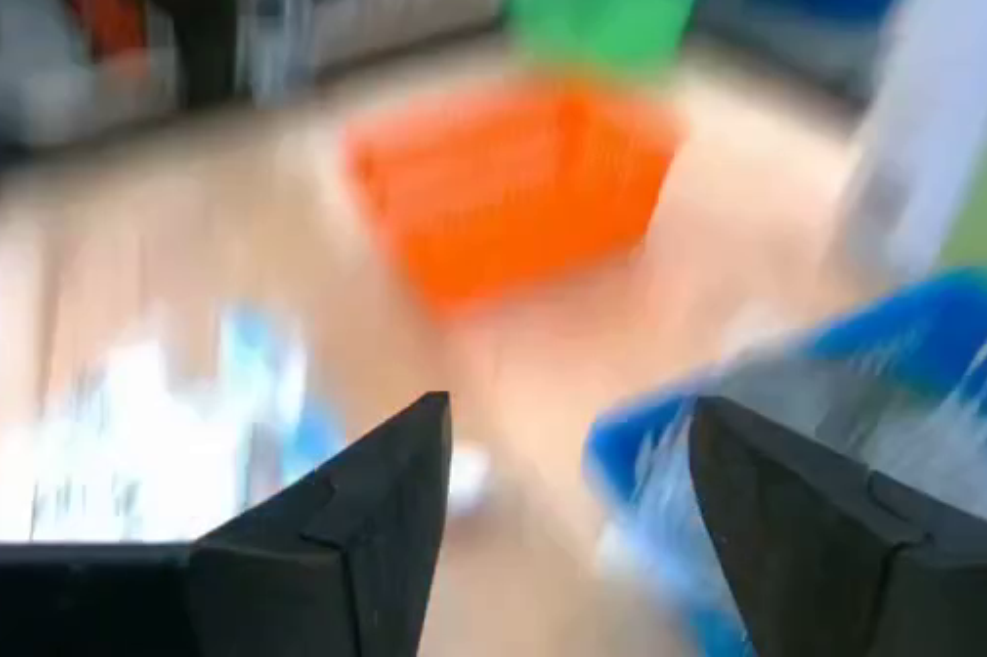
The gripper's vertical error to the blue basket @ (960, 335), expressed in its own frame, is 2.8 cm down.
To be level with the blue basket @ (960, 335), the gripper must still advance 10.3 cm.
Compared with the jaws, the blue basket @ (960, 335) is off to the right.
